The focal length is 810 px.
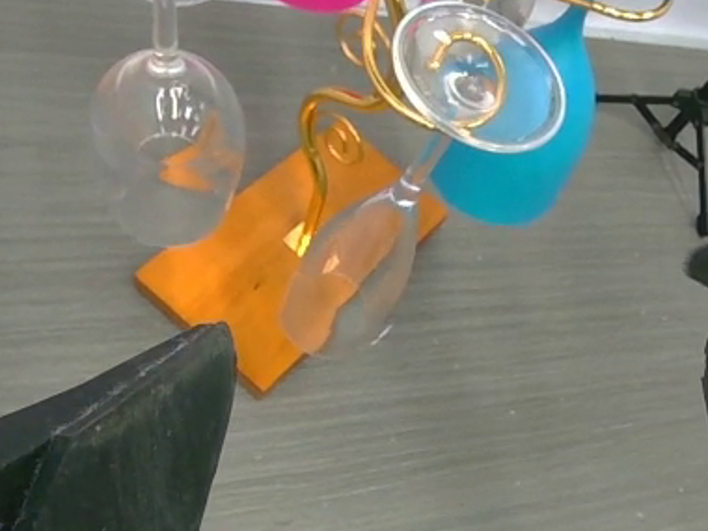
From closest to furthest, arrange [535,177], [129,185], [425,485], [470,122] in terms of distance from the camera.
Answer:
1. [470,122]
2. [129,185]
3. [535,177]
4. [425,485]

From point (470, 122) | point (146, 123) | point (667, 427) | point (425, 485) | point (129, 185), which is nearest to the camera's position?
point (470, 122)

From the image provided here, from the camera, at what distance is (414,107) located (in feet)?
0.935

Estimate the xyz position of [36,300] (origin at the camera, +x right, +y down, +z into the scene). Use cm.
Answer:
(-20.5, 2.3, 56.7)

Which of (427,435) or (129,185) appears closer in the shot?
(129,185)

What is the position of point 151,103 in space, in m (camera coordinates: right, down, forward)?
(-0.084, -0.070, 0.359)

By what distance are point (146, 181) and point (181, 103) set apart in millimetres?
43

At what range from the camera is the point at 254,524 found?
527 millimetres

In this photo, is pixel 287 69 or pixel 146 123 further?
pixel 287 69

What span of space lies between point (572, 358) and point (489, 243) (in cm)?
11.8

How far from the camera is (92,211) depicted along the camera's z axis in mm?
606

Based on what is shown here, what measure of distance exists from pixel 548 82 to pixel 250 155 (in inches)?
15.37

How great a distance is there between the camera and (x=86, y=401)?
10.9 centimetres

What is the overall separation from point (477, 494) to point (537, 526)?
4.9cm

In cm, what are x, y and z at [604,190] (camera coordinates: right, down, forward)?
(23.5, -7.0, 72.8)

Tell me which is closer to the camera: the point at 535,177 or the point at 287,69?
the point at 535,177

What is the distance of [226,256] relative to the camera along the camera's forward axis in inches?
23.20

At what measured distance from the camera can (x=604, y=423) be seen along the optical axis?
613 millimetres

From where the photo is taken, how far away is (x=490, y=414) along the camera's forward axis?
1.955 feet

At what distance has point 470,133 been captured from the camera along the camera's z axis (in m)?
0.291

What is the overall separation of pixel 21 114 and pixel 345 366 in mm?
303

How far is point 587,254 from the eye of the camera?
2.257ft

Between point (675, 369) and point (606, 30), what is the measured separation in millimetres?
398
